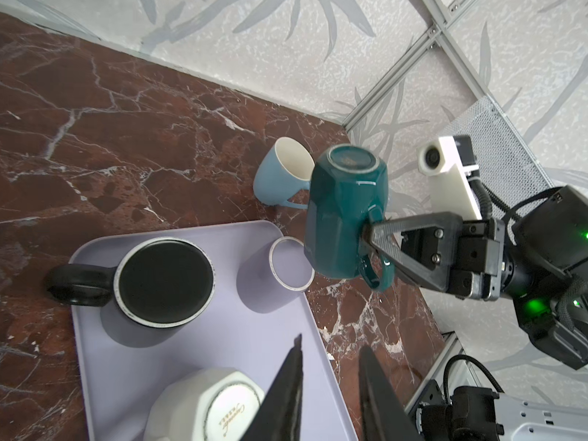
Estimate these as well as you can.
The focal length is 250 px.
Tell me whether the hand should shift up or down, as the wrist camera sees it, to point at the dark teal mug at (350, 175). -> Up, as the camera sees it.
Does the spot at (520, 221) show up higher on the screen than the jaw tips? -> Yes.
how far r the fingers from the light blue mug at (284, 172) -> It's 33.1 centimeters.
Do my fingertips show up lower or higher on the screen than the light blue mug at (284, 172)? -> The fingertips are lower in the image.
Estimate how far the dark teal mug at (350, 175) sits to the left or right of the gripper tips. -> It comes to 1.6 centimeters to the right.
